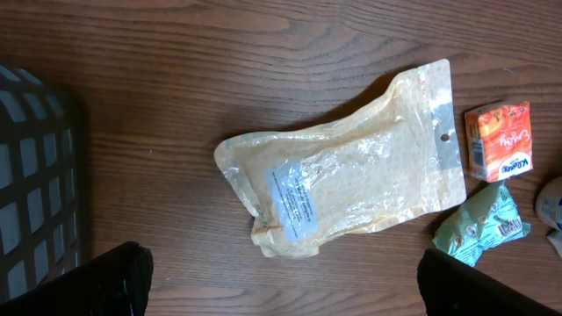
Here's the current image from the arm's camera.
jaw tip to the small orange packet seen at (498, 122) distance:
0.289m.
the teal packet seen at (485, 224) ahead of fingertips along the gripper's axis:
0.164m.
required lateral move for the teal packet seen at (485, 224):
Right.
